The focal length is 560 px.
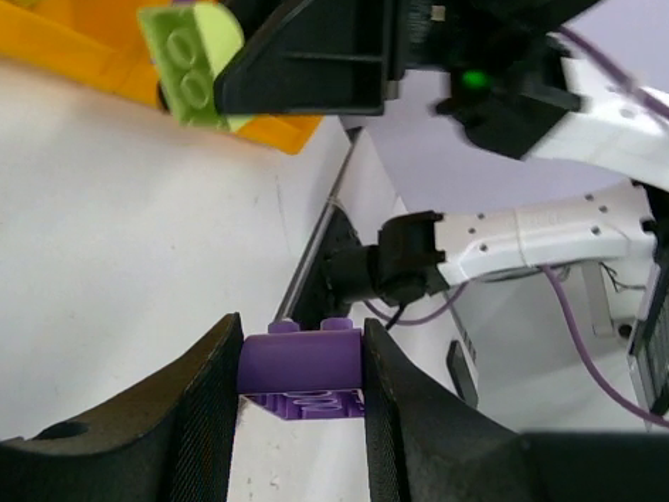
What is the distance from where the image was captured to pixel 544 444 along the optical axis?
0.038 metres

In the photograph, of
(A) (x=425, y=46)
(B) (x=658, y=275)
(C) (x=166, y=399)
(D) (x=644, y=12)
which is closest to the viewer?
(C) (x=166, y=399)

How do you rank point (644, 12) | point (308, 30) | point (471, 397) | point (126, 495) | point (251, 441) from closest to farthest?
1. point (126, 495)
2. point (308, 30)
3. point (251, 441)
4. point (644, 12)
5. point (471, 397)

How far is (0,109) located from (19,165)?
35mm

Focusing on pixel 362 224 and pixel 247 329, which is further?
pixel 362 224

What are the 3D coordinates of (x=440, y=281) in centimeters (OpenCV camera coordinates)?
(10.8, 3.1, 57.0)

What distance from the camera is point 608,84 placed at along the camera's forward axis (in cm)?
37.1

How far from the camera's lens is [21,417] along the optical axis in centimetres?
31.2

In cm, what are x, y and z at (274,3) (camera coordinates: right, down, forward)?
(-2.7, -11.1, 24.8)

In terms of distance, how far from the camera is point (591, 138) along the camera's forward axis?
37.4 centimetres

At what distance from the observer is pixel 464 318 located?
119.9 cm

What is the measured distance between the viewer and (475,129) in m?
0.348

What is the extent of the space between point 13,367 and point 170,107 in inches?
7.68

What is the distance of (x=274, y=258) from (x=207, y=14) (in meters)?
0.384

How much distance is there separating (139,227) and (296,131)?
0.717ft

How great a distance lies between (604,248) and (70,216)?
44.5 cm

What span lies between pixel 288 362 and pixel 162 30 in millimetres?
148

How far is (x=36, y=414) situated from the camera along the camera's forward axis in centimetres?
31.9

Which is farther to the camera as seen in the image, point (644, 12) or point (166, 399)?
point (644, 12)

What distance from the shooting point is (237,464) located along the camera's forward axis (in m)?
0.457

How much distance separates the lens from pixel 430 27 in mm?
299

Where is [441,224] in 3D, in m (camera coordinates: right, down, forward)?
(0.108, -0.026, 0.566)

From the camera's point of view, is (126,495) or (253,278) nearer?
(126,495)
